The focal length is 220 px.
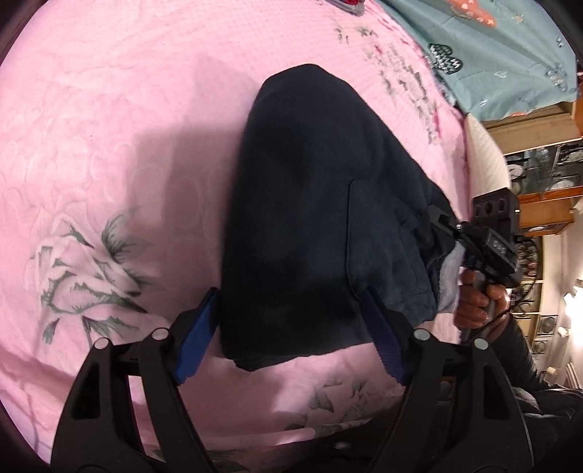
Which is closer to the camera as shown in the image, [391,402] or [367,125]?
[367,125]

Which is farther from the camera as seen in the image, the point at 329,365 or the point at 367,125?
the point at 329,365

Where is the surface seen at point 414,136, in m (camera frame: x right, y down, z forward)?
(0.196, -0.150, 0.294)

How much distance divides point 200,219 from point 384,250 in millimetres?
113

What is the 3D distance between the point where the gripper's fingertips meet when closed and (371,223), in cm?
6.3

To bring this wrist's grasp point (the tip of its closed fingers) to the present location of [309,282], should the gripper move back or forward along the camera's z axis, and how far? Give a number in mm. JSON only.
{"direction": "back", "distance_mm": 21}

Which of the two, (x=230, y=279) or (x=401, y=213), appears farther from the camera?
(x=401, y=213)

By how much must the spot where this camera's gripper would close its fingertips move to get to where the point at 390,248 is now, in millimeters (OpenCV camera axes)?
(67, -23, 9)

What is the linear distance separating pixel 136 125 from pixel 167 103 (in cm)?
2.4

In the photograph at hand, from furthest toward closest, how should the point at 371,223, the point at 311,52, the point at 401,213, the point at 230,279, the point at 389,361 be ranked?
1. the point at 311,52
2. the point at 401,213
3. the point at 371,223
4. the point at 230,279
5. the point at 389,361

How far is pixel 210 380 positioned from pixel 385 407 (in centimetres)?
21.0

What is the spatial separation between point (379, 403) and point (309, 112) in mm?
281

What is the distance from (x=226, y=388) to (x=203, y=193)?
0.12m

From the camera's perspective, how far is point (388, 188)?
14.7 cm

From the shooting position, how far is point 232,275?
0.11 metres

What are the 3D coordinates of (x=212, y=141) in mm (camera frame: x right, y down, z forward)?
(-48, -55, 123)

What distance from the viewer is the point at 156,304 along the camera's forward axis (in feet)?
0.32

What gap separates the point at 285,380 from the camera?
128 millimetres

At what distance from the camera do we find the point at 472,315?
20.3 cm

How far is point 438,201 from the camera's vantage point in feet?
0.62

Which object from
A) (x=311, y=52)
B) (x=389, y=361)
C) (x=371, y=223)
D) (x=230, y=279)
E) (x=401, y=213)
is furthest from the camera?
(x=311, y=52)

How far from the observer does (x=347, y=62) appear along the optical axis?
0.695 feet

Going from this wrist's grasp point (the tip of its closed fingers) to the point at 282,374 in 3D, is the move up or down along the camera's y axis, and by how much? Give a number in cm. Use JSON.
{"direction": "down", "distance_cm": 6.2}

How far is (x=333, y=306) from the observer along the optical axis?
112mm

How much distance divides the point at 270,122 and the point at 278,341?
0.370 ft

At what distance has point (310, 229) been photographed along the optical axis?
0.364ft

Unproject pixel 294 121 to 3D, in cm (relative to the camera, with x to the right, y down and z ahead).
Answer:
(0.2, -5.7, 10.6)
